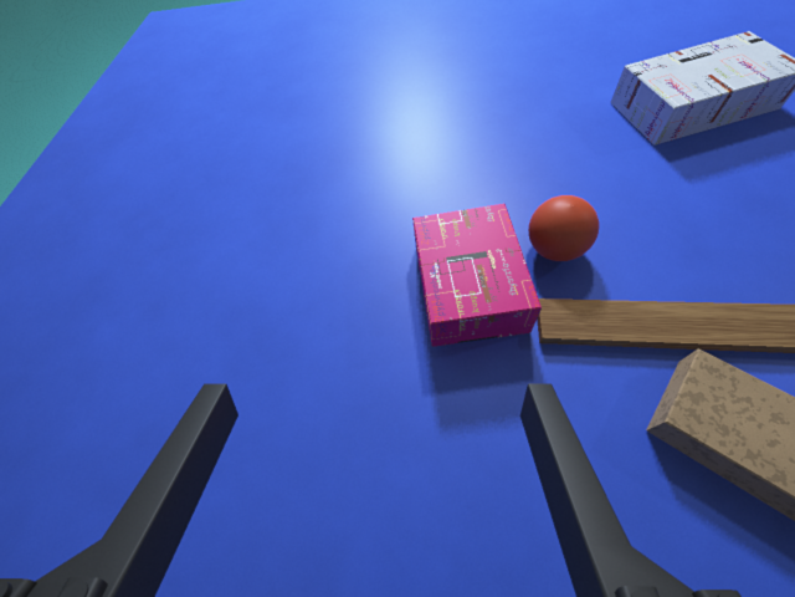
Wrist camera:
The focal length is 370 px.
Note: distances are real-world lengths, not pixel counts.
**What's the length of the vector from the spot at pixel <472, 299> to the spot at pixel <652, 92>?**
23.7 cm.

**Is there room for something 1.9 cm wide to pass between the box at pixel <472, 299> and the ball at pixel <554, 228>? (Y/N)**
N.

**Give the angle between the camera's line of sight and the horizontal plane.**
59°.

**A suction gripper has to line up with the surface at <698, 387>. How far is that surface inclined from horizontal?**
0°.

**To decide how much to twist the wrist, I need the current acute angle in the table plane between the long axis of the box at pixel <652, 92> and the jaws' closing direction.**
16°.

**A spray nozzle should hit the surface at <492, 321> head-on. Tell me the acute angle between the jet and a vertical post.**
89°.

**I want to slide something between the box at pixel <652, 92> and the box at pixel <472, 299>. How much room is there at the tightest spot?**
15.7 cm.

